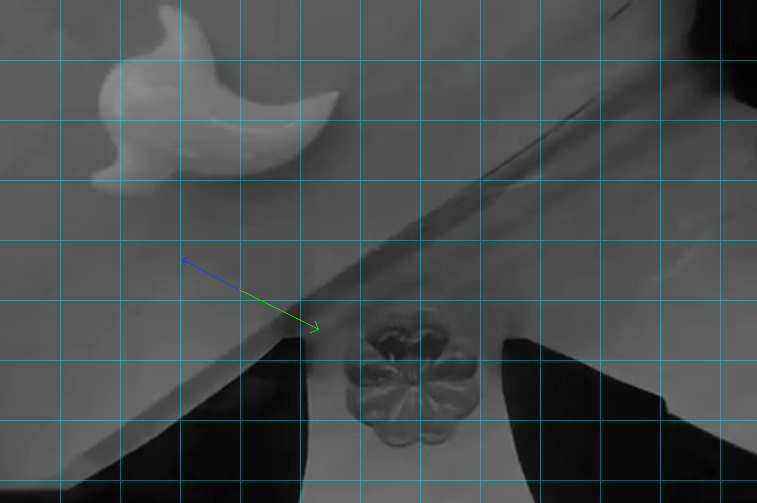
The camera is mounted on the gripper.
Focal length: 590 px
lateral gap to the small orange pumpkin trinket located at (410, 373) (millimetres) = 2 left
